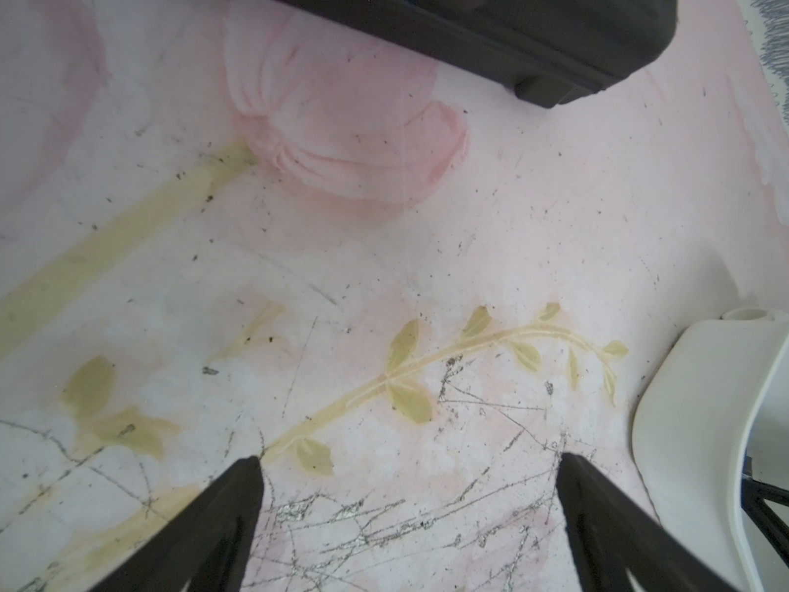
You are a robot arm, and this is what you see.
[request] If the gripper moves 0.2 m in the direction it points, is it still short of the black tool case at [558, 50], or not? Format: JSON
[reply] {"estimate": false}
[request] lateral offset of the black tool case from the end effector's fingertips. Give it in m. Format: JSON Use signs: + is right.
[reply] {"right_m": 0.064}
